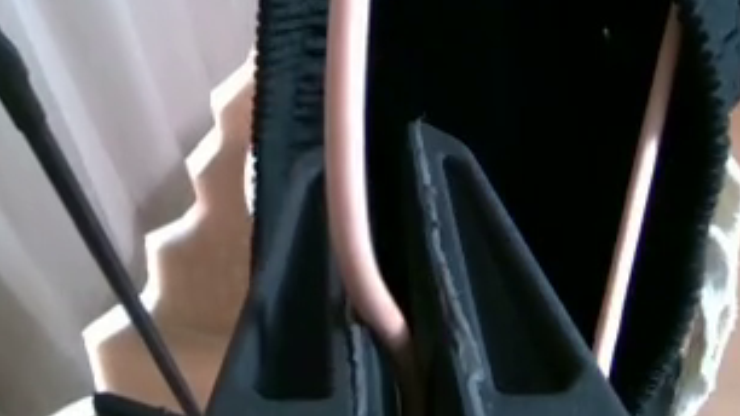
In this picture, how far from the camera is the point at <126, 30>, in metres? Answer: 1.224 metres, roughly.
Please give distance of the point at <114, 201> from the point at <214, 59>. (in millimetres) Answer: Close to 415 millimetres.
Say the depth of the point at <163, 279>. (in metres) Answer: Somewhere near 1.481 metres.
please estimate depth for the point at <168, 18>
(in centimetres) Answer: The point at <168, 18> sits about 136.4 centimetres away.
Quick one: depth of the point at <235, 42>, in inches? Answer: The depth is 65.8 inches.
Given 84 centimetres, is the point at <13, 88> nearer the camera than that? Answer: yes
